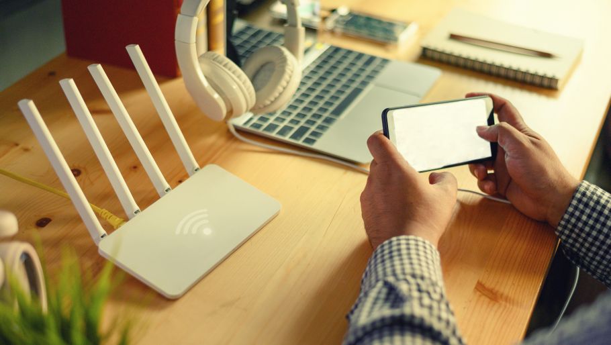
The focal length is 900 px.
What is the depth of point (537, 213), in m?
1.117
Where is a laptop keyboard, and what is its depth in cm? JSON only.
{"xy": [313, 88], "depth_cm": 132.7}
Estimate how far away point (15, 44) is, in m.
1.347
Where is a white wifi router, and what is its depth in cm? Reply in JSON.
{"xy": [173, 216], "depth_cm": 107.1}
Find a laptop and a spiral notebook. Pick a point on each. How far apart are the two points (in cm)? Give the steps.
Laptop: pixel (335, 95), depth ~ 131.5 cm
Spiral notebook: pixel (503, 58), depth ~ 140.6 cm
Gap across the image ~ 27.5 cm
Depth gap = 140.6 - 131.5 = 9.1 cm
Straight-line distance = sqrt(gap across the image**2 + depth gap**2) = sqrt(27.5**2 + 9.1**2) = 29.0 cm
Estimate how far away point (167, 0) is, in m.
1.271
